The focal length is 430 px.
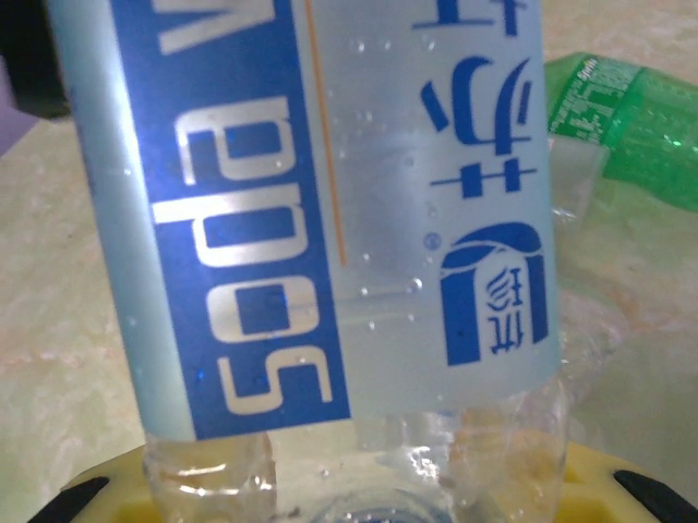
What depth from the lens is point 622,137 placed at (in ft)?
0.722

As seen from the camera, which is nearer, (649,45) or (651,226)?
(651,226)

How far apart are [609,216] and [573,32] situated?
16.5cm

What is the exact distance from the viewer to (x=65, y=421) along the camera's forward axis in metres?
0.293

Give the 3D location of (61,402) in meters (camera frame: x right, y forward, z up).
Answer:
(-0.208, 0.301, -0.101)

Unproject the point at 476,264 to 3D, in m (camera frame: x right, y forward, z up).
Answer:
(0.018, 0.063, 0.000)

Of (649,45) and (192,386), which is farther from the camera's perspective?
(649,45)

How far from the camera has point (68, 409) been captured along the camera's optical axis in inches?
11.70

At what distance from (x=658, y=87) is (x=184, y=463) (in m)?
0.264

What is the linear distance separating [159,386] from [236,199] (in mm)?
30

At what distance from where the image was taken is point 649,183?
22.7 centimetres

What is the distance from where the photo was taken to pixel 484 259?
0.207 feet

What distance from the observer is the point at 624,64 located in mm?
226

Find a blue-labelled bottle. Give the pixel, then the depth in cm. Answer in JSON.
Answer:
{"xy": [327, 196], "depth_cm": 5.9}

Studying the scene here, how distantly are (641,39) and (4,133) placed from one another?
666 mm

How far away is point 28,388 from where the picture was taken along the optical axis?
31.5cm

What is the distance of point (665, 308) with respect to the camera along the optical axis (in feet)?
0.734

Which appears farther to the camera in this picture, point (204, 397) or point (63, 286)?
point (63, 286)
